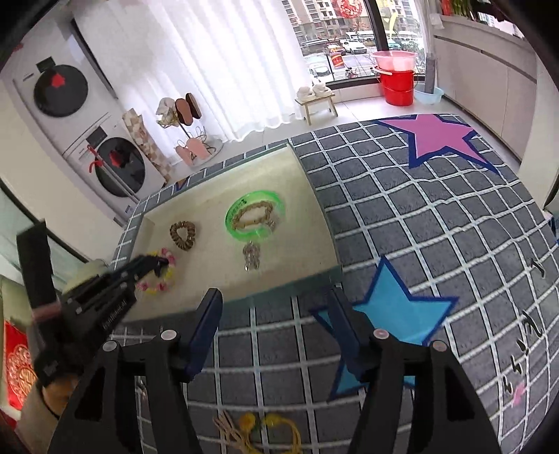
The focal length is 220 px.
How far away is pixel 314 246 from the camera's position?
21.7cm

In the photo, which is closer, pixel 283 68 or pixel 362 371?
pixel 362 371

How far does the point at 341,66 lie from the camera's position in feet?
4.289

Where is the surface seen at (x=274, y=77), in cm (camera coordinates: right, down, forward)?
(0.8, -122.1, 129.5)

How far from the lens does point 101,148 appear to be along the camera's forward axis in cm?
104.5

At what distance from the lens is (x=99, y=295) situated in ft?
0.397

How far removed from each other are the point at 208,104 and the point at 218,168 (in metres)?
1.496

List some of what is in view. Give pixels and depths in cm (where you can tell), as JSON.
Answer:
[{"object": "yellow bracelet", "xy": [275, 421]}, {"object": "checked mat", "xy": [418, 244], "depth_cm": 17.6}]

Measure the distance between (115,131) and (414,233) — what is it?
6.088 feet

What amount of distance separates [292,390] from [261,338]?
5.7cm

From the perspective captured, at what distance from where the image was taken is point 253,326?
0.630ft

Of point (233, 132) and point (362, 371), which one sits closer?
point (362, 371)

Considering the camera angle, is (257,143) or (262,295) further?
(257,143)

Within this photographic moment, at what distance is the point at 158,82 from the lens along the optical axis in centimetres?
124.6

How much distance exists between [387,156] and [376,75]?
1784 mm

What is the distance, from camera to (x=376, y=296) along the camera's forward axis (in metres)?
0.167

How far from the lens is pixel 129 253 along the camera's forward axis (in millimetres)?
290

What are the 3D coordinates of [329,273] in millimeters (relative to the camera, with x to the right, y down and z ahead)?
(45, 28, 168)
